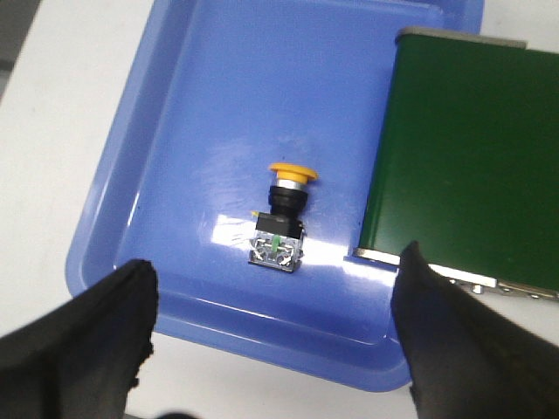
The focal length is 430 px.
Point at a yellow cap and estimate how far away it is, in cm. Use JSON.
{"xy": [290, 172], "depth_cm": 31.2}
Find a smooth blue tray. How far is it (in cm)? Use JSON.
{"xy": [247, 85], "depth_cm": 36.6}
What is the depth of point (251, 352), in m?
0.29
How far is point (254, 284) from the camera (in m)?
0.33
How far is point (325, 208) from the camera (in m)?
0.33
